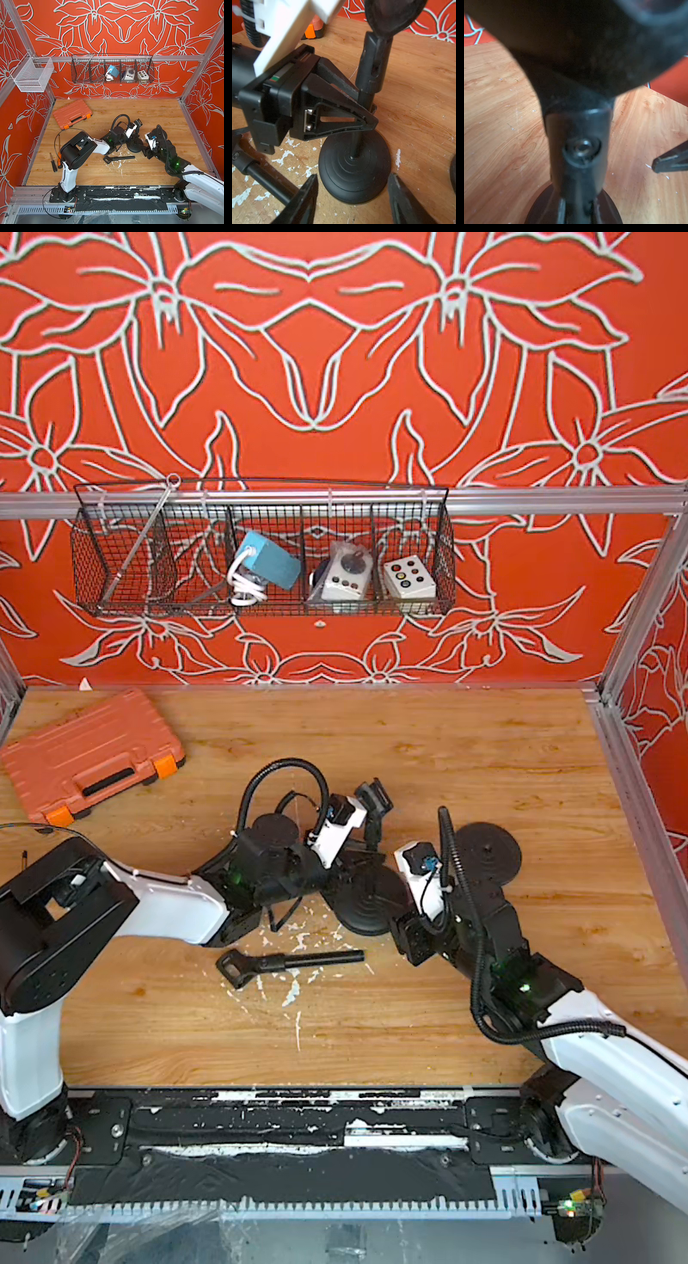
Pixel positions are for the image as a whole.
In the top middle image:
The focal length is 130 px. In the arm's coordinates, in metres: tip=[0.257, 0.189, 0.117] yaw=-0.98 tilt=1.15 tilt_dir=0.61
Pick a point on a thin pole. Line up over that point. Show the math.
Thin pole: pixel (356, 145)
Spot straight below the gripper: (357, 198)
Offset right in the image ≈ 0.000 m
Offset up in the image ≈ 0.053 m
Image right, in the arm's axes = (cos(yaw), sin(yaw)) = (cos(-0.98), sin(-0.98)) = (0.557, -0.830)
Image up, in the arm's axes = (-sin(yaw), cos(yaw)) = (0.830, 0.557)
Move = offset right × image right + offset up × image up = 0.000 × (0.557, -0.830) + 0.053 × (0.830, 0.557) = (0.044, 0.030) m
Goal = tip + move = (0.257, 0.189) + (0.044, 0.030) = (0.301, 0.219) m
Distance to move = √(0.044² + 0.030²) = 0.053 m
Lined up before the move (within 0.02 m)? 0.053 ≥ 0.02, so no
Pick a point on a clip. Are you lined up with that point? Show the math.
Clip: pixel (242, 160)
Spot straight below the gripper: (357, 198)
Offset right in the image ≈ -0.174 m
Offset up in the image ≈ 0.042 m
Image right, in the arm's axes = (cos(yaw), sin(yaw)) = (cos(-0.98), sin(-0.98)) = (0.557, -0.830)
Image up, in the arm's axes = (-sin(yaw), cos(yaw)) = (0.830, 0.557)
Move = offset right × image right + offset up × image up = -0.174 × (0.557, -0.830) + 0.042 × (0.830, 0.557) = (-0.062, 0.168) m
Goal = tip + move = (0.257, 0.189) + (-0.062, 0.168) = (0.195, 0.357) m
Distance to move = √((-0.062)² + 0.168²) = 0.179 m
Lined up (within 0.02 m)? 0.179 ≥ 0.02, so no
